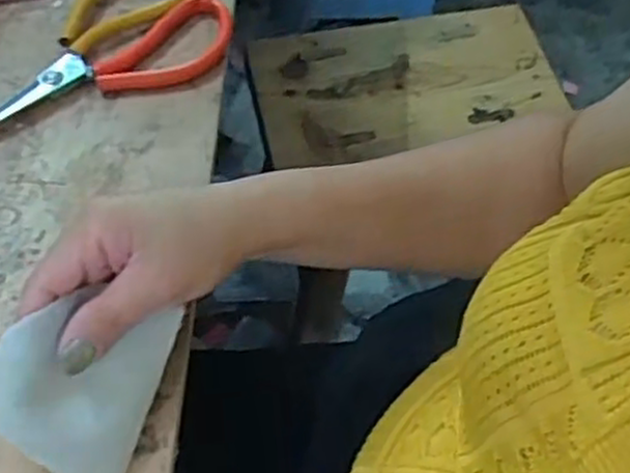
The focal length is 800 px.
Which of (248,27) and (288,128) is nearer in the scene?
(288,128)

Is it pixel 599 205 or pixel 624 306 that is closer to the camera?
pixel 624 306

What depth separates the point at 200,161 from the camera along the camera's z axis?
18.85 inches

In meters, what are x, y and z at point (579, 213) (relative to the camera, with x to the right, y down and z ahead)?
(0.096, -0.008, 0.298)

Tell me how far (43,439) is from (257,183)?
162 millimetres

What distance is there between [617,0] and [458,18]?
0.803m

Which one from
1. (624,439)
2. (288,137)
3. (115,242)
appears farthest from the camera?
(288,137)

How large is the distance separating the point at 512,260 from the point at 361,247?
0.450ft

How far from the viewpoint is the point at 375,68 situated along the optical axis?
0.894 meters

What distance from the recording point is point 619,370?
254 millimetres

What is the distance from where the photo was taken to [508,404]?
0.940 feet

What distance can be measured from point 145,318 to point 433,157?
0.186 m

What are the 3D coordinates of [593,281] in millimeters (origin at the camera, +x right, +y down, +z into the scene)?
(91, 15, 270)

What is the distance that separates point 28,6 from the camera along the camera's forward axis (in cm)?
53.9

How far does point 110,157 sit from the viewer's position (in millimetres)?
478

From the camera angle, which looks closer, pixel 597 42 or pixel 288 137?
pixel 288 137

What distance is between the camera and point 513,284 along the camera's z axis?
0.983 ft

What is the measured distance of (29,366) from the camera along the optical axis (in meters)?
0.348

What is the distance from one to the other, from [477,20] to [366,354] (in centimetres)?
52.8

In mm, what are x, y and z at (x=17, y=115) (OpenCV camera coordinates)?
(-184, -75, 480)

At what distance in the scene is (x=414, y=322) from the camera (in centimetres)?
56.3

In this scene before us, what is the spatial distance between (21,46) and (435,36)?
53.6cm

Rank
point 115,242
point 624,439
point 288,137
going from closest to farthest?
point 624,439
point 115,242
point 288,137
